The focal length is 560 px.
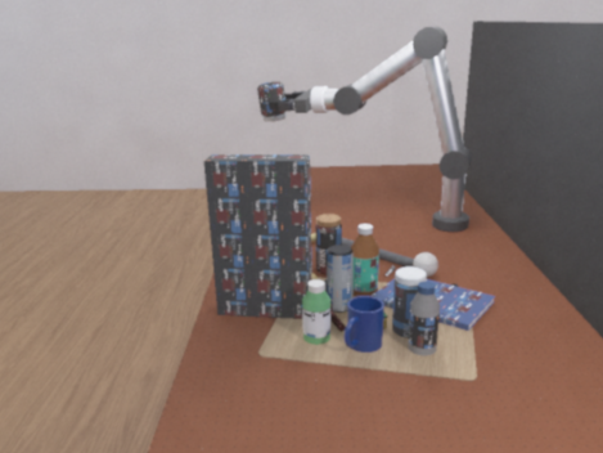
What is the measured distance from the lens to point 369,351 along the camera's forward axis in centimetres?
102.6

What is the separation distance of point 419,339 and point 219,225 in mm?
435

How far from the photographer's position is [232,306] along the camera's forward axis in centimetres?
116.0

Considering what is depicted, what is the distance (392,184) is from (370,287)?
3.024 feet

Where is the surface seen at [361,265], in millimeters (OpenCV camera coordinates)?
(129, 85, 1208)

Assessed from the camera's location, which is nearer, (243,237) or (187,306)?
(243,237)

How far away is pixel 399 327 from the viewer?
1066 millimetres

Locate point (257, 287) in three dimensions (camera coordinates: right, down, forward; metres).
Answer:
(-0.089, 0.124, 1.137)

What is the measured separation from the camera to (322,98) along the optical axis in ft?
5.333

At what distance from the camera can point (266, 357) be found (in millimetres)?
1021

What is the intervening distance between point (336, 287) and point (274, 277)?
130mm

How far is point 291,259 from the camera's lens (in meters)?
1.105

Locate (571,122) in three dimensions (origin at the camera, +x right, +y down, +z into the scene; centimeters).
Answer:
(64.2, -24.5, 138.2)

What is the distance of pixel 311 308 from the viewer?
1.032 meters

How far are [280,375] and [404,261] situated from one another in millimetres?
526

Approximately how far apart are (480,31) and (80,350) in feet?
6.817

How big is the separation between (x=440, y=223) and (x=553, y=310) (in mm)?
497

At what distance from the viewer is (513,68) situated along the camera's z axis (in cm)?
176.6

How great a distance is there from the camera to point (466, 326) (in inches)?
42.99
